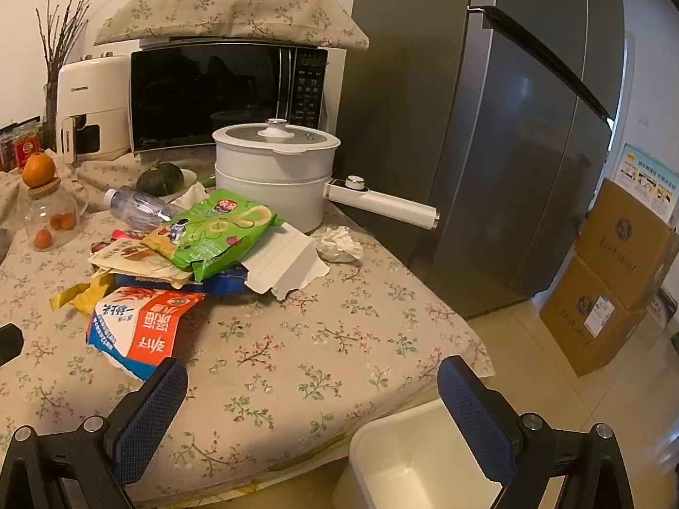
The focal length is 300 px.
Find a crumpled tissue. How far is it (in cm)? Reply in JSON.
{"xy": [339, 242], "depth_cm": 47.7}
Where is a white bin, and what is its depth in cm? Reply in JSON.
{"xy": [414, 481], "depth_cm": 44.3}
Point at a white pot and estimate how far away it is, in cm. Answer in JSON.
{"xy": [276, 169], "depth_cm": 44.4}
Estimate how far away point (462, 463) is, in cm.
37.2
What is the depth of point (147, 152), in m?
0.582
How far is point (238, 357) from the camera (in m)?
0.326
